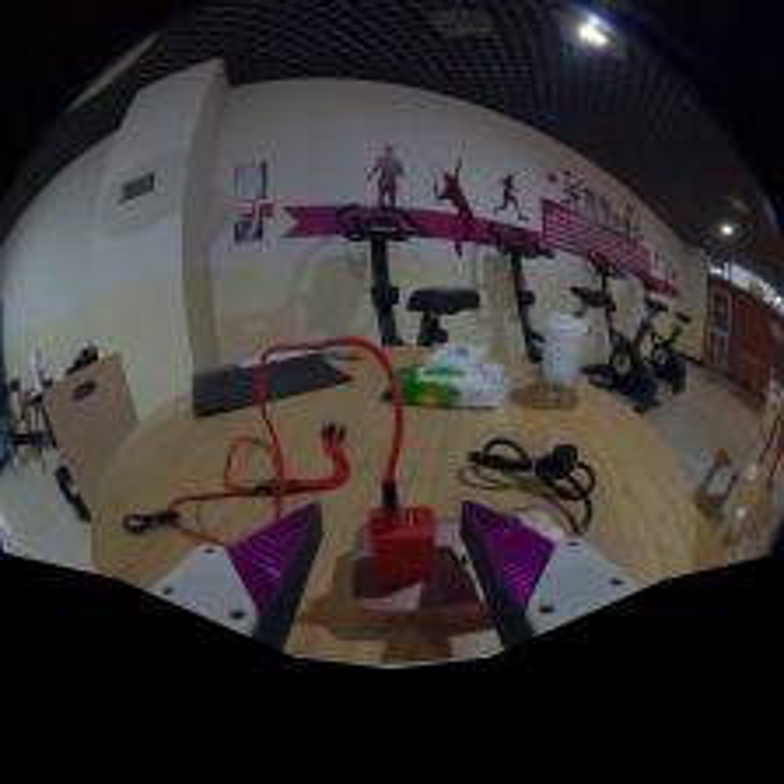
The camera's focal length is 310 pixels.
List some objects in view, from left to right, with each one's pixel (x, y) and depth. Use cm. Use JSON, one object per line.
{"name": "black mat", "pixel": [232, 386], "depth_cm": 55.0}
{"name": "red charging cable", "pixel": [334, 435], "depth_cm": 39.5}
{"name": "black exercise bike", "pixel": [390, 225], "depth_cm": 157.0}
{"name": "red power adapter", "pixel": [400, 540], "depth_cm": 15.1}
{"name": "pink transparent tray", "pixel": [453, 589], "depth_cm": 15.8}
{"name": "black exercise bike", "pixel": [512, 243], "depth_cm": 186.0}
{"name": "black power cable", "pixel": [554, 470], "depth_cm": 28.5}
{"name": "white plastic cup", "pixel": [565, 334], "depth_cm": 45.0}
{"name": "black exercise bike", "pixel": [624, 372], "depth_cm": 240.1}

